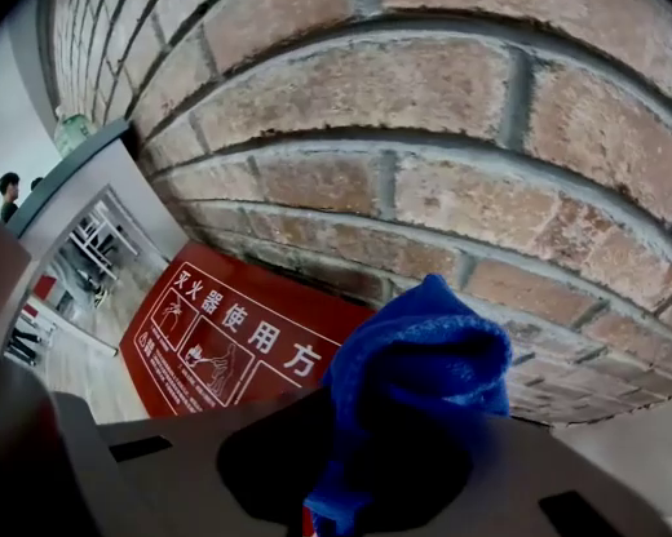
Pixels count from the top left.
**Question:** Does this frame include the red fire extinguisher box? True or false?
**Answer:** true

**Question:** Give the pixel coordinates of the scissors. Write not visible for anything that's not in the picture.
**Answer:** not visible

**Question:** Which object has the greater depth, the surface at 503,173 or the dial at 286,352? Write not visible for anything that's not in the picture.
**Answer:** not visible

